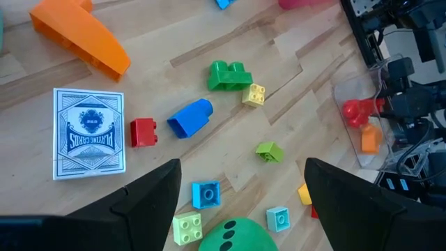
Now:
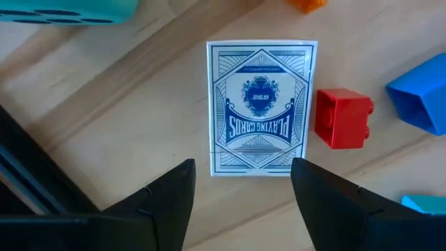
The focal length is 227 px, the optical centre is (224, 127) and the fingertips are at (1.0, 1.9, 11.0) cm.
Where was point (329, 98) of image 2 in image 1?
[133, 122]
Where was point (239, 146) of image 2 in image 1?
[78, 154]
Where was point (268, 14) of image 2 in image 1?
[95, 81]
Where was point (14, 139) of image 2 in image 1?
out of view
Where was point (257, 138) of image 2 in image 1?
[91, 148]
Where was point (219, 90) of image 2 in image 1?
[62, 116]
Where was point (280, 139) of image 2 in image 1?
[107, 147]
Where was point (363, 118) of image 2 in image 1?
[151, 130]
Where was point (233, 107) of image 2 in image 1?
[73, 127]
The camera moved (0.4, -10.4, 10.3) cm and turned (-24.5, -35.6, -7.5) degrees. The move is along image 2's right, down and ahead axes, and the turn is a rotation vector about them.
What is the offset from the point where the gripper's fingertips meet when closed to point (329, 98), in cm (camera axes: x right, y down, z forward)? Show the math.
Match in image 1: (133, 122)
Lens distortion: small
Corrected for the turn = (133, 122) rotated by (24.5, 35.6, 7.5) degrees = (288, 14)
Parallax in y = 14 - 98 = -84 px
Pixels from centre = 14 - 127 = -113 px
Depth = (focal length · move down - pixels from centre · move ahead) / parallax = (227 · (-10.4) - (-113) · 10.3) / (-84) = (-2360.8 - (-1163.9)) / (-84) = -1196.9 / (-84) = 14.2 cm
Right of the camera = (x - centre x) · depth / focal length = (329 - 224) · 14.2 / 227 = 6.6 cm
Down from the camera = (y - centre y) · depth / focal length = (98 - 127) · 14.2 / 227 = -1.8 cm
Offset = (right, down, depth) - fingertips = (6.6, -1.8, 14.2) - (1.0, 1.9, 11.0) = (5.6, -3.7, 3.2) cm
Between the fingers? no
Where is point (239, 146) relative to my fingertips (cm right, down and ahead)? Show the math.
Match in image 1: (78, 154)
Lens distortion: small
Corrected for the turn = (78, 154) rotated by (24.5, 35.6, 7.5) degrees = (238, 47)
Parallax in y = 47 - 146 = -99 px
Pixels from centre = 47 - 127 = -80 px
Depth = (focal length · move down - pixels from centre · move ahead) / parallax = (227 · (-10.4) - (-80) · 10.3) / (-99) = (-2360.8 - (-824)) / (-99) = -1536.8 / (-99) = 15.5 cm
Right of the camera = (x - centre x) · depth / focal length = (239 - 224) · 15.5 / 227 = 1.0 cm
Down from the camera = (y - centre y) · depth / focal length = (146 - 127) · 15.5 / 227 = 1.3 cm
Offset = (right, down, depth) - fingertips = (1.0, 1.3, 15.5) - (1.0, 1.9, 11.0) = (0.0, -0.6, 4.5) cm
Between the fingers? no
